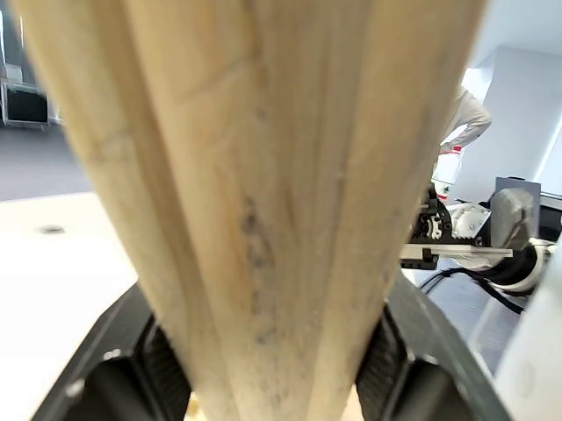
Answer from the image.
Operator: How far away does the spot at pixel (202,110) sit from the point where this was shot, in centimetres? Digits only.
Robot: 3.4
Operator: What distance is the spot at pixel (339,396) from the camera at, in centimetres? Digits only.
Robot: 7.0
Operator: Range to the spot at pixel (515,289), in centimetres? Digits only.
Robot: 32.2
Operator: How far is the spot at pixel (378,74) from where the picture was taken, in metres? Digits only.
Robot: 0.033
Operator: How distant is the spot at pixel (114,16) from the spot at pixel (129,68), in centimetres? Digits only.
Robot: 0.5
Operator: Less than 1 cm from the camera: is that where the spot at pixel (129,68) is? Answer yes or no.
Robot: no
